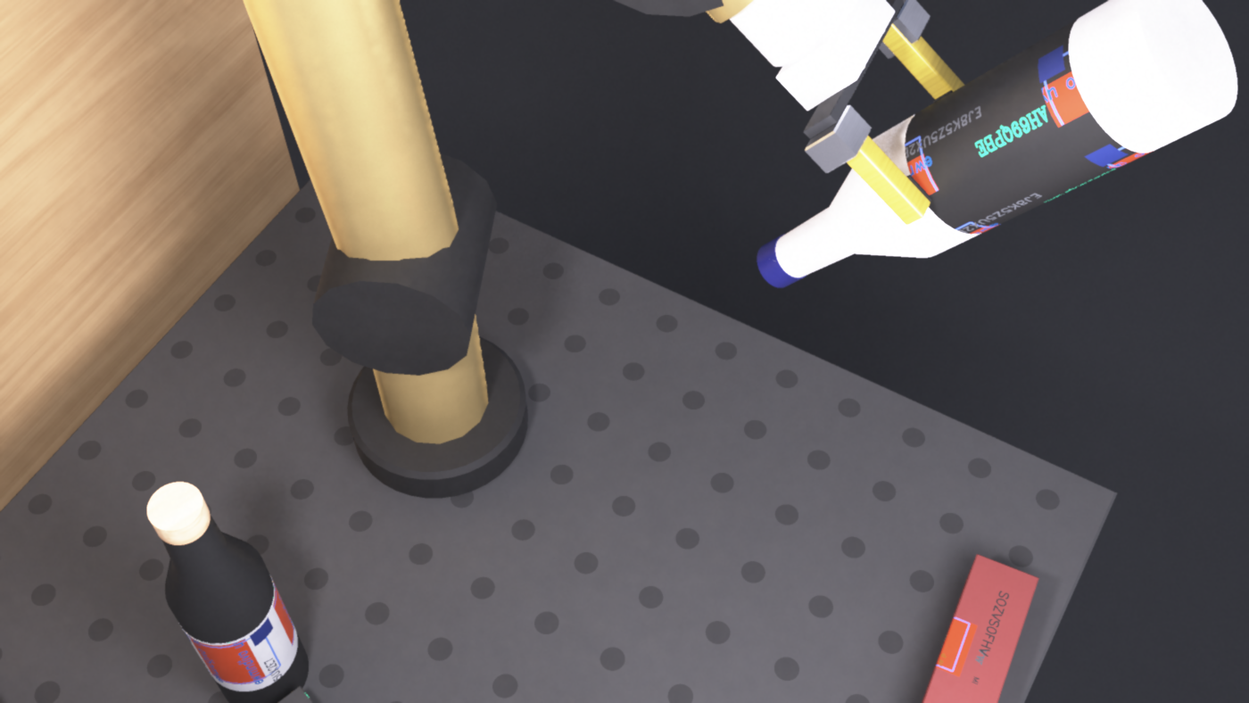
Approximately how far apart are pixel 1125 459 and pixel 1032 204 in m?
1.29

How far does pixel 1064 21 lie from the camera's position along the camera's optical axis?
244.0 centimetres

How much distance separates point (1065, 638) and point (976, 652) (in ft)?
3.06

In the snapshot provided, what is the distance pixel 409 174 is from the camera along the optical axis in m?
0.83

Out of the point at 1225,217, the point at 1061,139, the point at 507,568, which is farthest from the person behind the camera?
the point at 1225,217

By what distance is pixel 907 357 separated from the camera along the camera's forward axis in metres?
2.05

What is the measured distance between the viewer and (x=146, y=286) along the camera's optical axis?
1.25 meters

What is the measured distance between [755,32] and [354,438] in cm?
45.4

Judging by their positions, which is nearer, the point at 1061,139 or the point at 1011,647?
the point at 1061,139

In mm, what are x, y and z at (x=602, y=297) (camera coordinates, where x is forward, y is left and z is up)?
(1163, 17, 43)

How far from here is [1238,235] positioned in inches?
85.61

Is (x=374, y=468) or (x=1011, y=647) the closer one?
(x=1011, y=647)

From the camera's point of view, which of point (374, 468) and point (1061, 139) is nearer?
point (1061, 139)

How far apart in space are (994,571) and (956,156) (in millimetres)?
341

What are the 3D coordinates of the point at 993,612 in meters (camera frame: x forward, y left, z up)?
(0.965, -0.244, -0.173)

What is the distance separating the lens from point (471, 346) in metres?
0.99

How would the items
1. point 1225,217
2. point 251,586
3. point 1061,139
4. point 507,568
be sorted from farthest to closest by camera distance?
1. point 1225,217
2. point 507,568
3. point 251,586
4. point 1061,139

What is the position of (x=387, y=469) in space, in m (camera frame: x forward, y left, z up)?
(1.038, 0.169, -0.084)

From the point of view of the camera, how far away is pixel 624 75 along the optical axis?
2.38m

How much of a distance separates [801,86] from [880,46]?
0.08 meters

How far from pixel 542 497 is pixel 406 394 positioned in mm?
134

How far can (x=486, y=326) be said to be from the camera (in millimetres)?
1148

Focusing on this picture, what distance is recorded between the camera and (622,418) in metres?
1.10
